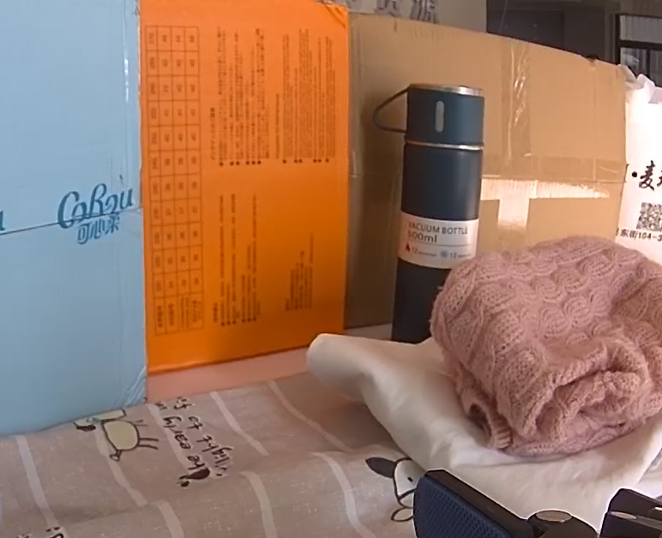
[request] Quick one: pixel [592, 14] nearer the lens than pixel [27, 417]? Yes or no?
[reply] No.
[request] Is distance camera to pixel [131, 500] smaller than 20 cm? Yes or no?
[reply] No.
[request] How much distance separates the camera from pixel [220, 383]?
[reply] Roughly 46.8 cm.
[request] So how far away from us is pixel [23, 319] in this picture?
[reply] Roughly 32.2 cm.
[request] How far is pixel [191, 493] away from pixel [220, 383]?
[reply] Roughly 19.4 cm.
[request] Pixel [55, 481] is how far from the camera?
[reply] Roughly 29.2 cm.
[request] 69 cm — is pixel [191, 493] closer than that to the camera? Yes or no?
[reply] Yes.
